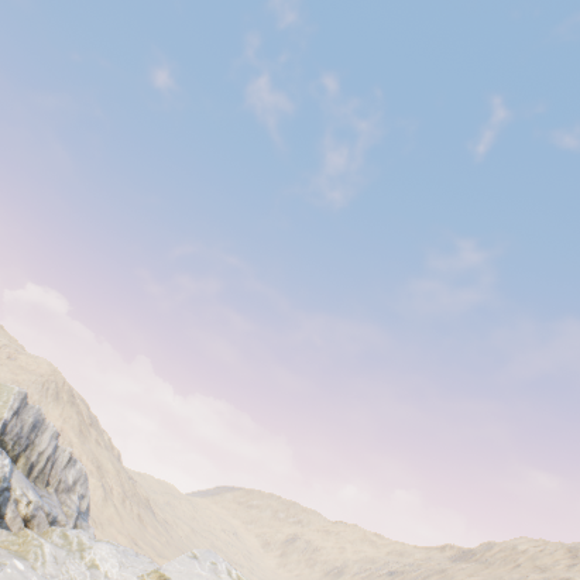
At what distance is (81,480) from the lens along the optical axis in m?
34.0

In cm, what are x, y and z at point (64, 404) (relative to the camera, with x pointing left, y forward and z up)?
(3811, 7309, -1940)

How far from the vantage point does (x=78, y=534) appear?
20637 mm

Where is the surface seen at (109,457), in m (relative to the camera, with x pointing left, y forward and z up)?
(31.16, 74.64, -28.94)

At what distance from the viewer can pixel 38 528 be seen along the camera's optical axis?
22916 millimetres

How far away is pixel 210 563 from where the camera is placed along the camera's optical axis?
19.3 m

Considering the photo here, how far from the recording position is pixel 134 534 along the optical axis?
5857 cm

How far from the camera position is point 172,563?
1888cm

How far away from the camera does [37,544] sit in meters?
19.0

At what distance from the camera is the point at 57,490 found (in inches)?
1188

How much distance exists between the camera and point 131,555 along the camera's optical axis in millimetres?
20348

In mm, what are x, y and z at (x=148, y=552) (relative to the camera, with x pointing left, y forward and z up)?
(18196, 55511, -33616)

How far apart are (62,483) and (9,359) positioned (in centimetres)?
5403

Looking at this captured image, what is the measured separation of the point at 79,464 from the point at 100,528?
81.3 feet
